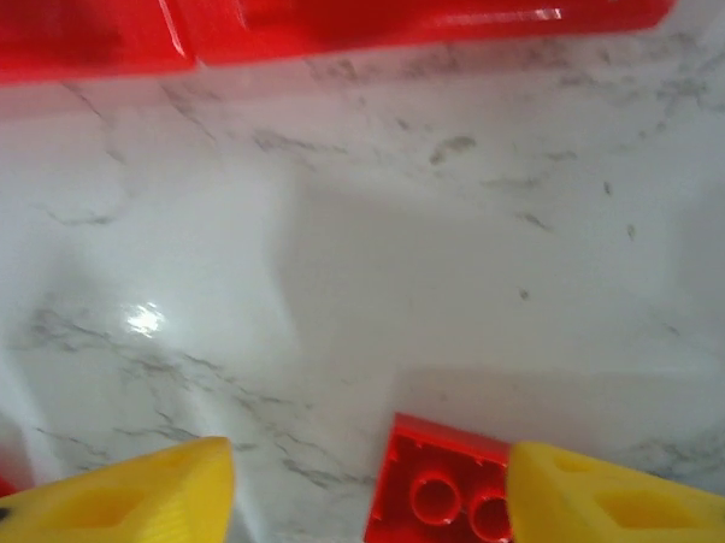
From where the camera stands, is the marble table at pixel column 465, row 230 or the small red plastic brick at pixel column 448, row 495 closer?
the small red plastic brick
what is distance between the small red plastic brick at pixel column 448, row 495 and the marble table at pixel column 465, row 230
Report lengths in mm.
roughly 76mm
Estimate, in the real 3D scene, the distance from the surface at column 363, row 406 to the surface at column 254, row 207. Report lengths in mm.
roughly 72mm
